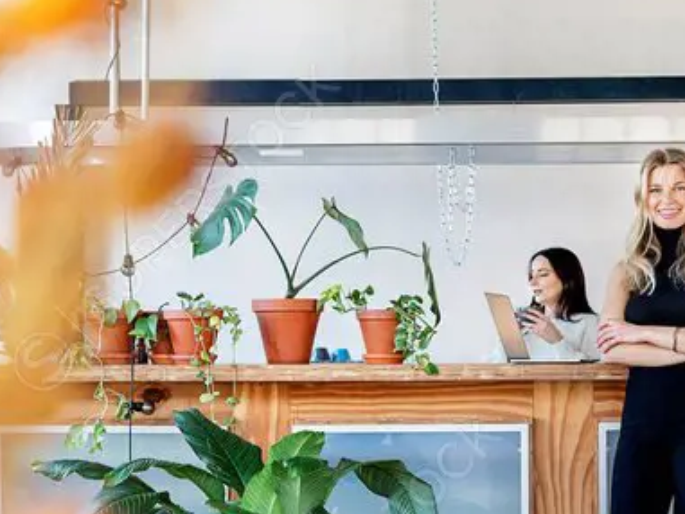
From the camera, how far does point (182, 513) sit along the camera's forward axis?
382 centimetres

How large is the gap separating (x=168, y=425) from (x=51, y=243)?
766mm

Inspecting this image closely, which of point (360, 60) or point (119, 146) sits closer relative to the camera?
point (119, 146)

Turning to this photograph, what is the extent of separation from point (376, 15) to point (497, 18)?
0.48 m

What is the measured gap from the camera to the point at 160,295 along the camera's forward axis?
22.5 ft

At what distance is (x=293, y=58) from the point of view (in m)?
6.92

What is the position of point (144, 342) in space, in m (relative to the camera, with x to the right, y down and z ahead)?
(-0.51, 0.22, 4.48)

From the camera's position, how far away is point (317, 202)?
6834mm

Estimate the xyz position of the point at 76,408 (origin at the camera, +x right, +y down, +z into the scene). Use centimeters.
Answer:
(-69, 39, 448)

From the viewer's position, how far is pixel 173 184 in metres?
3.47

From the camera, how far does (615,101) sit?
682 cm

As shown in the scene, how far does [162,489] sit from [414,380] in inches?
27.3

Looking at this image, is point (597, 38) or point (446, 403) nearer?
point (446, 403)

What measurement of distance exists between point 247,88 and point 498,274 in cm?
124

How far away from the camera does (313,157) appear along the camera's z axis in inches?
214

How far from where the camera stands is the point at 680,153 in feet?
13.2

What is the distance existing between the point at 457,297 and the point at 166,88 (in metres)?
1.42

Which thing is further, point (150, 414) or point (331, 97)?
point (331, 97)

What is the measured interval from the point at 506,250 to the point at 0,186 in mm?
2033

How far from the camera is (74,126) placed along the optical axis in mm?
4755

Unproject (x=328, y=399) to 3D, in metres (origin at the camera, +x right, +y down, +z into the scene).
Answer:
(-0.04, 0.37, 4.48)
